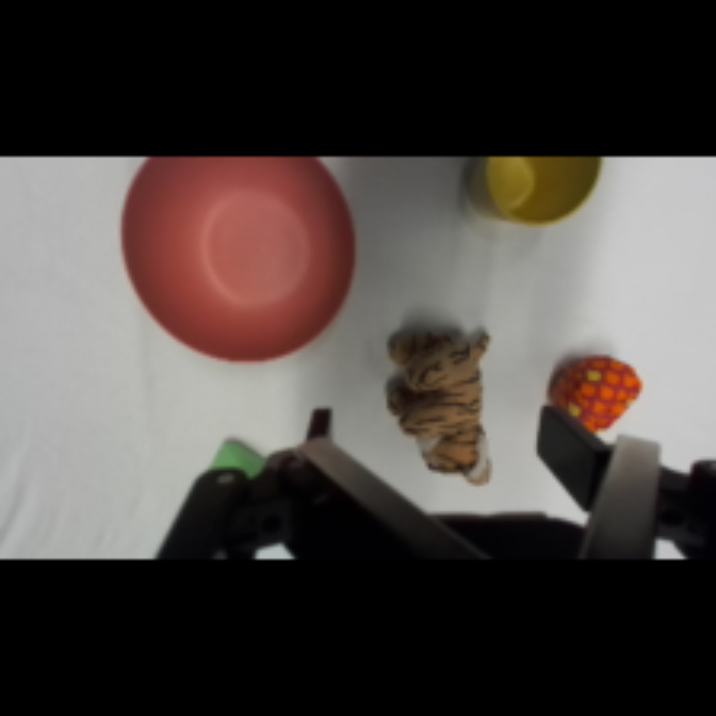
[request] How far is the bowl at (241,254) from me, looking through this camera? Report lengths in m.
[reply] I'd estimate 0.338 m.
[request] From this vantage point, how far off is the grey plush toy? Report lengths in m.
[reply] I can't answer that: there isn't a grey plush toy in the photo.
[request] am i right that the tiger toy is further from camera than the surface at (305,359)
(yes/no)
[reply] No
